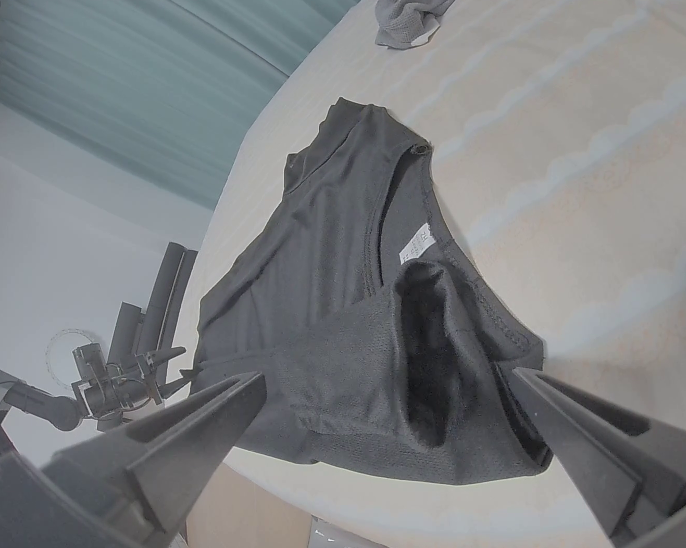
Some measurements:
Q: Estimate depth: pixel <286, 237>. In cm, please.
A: 34.2 cm
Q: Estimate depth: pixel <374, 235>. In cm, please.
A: 21.1 cm
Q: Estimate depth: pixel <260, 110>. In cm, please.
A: 158.0 cm
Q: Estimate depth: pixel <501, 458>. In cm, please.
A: 9.3 cm
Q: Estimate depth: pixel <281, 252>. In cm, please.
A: 34.7 cm
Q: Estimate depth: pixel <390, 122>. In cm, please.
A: 23.4 cm
